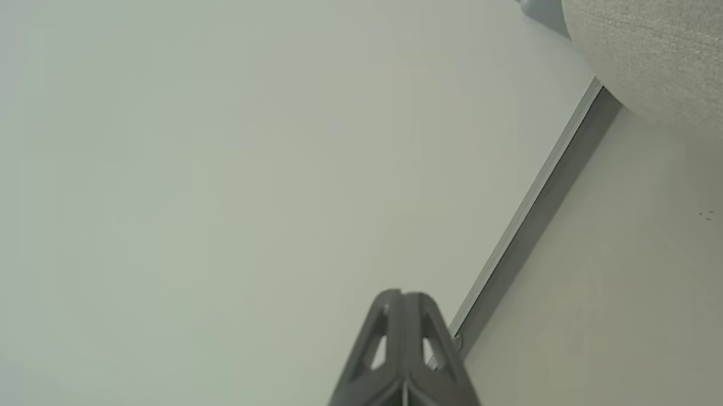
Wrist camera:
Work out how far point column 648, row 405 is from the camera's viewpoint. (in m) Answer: About 0.538 meters
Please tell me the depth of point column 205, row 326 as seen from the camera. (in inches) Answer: About 33.1 inches
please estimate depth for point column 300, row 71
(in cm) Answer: About 70.0 centimeters
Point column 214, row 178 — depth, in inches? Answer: About 29.3 inches
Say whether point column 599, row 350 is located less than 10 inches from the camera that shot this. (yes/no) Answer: No
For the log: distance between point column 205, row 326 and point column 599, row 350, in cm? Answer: About 61.7 centimeters
